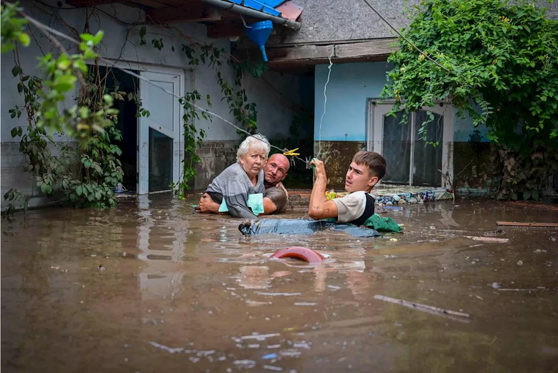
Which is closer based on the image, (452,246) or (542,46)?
(452,246)

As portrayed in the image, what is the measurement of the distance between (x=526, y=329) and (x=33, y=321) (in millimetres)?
3050

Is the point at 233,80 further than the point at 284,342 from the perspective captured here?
Yes

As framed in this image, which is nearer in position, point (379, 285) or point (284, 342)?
point (284, 342)

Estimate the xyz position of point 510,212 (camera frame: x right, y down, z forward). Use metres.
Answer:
(3.51, 0.39, 9.95)

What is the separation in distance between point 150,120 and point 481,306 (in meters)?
8.56

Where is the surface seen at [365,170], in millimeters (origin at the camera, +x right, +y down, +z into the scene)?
(874, -161, 6660)

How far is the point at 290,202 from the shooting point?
10.8 meters

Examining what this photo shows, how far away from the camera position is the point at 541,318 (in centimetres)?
432

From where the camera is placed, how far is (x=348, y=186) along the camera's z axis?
22.3 ft

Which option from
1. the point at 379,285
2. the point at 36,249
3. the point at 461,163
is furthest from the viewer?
the point at 461,163

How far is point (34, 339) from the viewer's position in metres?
3.73

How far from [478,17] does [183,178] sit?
566cm

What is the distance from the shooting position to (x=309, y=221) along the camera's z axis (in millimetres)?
7098

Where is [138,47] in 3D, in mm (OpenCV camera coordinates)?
(-2413, -2383, 11266)

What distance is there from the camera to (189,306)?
4.39 meters

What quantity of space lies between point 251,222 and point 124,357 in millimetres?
3807

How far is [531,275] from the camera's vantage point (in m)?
5.50

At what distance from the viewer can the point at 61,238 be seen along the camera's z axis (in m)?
7.02

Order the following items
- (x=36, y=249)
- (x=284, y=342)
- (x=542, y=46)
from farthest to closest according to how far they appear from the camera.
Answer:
(x=542, y=46) > (x=36, y=249) > (x=284, y=342)

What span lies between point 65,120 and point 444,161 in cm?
1055

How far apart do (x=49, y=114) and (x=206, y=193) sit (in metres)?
6.34

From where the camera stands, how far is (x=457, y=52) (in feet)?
34.4
